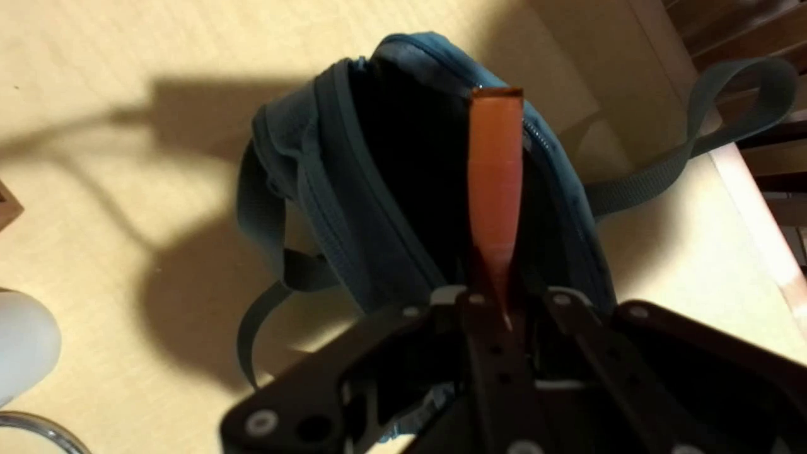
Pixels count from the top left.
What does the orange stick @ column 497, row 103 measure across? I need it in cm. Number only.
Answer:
1.6
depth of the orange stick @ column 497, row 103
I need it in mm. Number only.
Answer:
143
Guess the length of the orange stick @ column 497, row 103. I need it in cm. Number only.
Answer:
6.4
